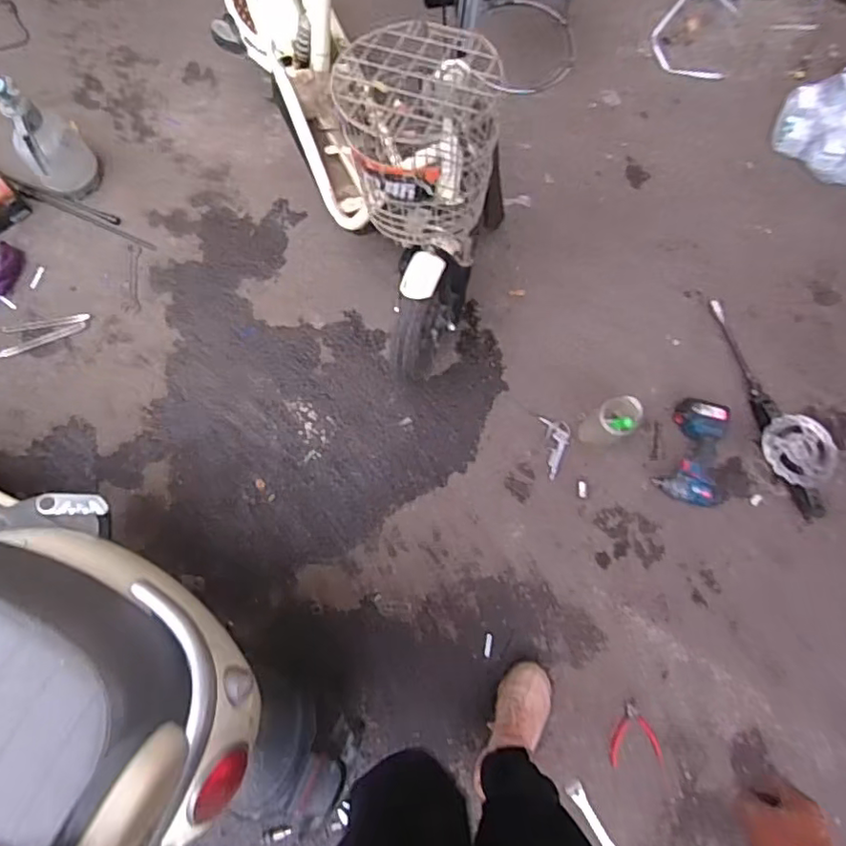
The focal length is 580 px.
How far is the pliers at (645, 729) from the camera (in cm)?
133.0
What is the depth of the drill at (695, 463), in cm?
147.6
